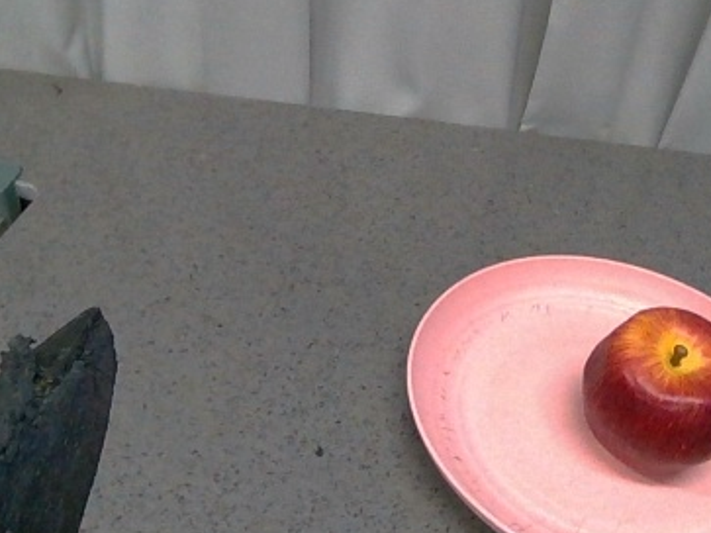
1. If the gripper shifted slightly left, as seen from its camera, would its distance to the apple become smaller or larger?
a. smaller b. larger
b.
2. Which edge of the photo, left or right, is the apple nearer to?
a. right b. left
a.
